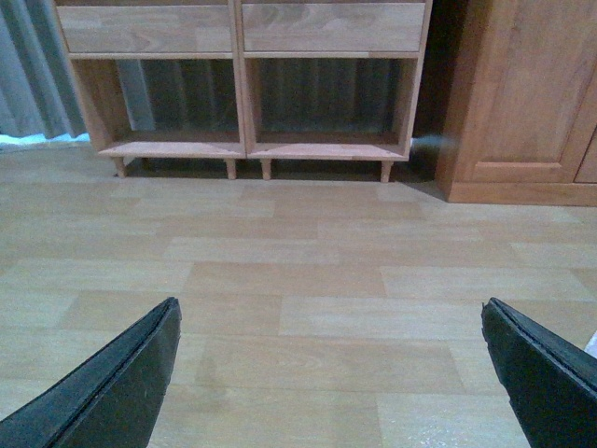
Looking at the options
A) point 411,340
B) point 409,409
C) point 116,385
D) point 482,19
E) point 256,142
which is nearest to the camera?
point 116,385

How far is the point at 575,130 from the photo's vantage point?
3.625 feet

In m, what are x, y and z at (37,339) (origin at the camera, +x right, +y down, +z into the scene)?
(-0.529, 0.225, 0.745)

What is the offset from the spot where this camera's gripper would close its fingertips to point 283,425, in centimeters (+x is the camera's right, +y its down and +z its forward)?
(-3.4, 30.4, 51.3)

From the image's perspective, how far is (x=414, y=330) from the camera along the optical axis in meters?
0.781

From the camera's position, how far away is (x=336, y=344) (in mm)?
751

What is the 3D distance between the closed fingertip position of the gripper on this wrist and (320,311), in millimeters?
749

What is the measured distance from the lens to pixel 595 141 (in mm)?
1106

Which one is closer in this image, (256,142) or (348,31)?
(348,31)

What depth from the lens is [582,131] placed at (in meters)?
1.103

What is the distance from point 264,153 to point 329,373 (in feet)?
3.055

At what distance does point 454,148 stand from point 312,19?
2.002ft

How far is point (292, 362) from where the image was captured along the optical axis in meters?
0.716

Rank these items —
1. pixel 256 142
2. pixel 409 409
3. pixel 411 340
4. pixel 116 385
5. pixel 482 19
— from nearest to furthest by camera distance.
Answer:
pixel 116 385, pixel 409 409, pixel 411 340, pixel 482 19, pixel 256 142

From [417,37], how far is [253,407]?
3.670 feet

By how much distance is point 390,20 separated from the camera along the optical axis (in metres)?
1.116

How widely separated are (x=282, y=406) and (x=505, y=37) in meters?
1.077

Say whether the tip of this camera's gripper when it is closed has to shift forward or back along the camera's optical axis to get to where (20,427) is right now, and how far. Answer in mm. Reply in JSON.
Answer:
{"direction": "back", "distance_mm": 40}

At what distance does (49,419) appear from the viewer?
2.40 inches

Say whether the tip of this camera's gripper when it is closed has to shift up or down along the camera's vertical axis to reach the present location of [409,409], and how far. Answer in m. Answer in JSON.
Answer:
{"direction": "down", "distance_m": 0.287}

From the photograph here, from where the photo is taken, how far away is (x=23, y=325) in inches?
30.81

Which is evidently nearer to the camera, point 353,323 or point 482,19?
point 353,323

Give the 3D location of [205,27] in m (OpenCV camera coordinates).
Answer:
(-0.288, -0.623, 1.143)

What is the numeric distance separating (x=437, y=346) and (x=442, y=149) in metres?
0.789

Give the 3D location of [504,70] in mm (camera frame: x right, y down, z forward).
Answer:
(582, -448, 1042)

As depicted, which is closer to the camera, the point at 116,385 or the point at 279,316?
the point at 116,385

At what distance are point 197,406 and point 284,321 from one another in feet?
0.801
